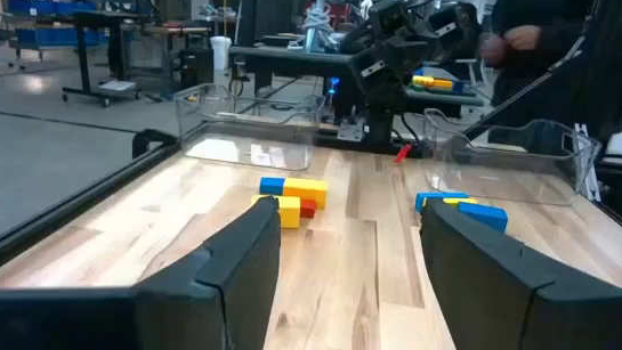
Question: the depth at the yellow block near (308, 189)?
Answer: 50.8cm

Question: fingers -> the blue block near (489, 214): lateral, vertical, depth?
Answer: 21.3cm right, then 19.2cm down, then 32.9cm forward

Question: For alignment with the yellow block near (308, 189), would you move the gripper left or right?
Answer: left

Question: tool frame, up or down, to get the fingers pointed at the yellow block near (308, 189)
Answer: down

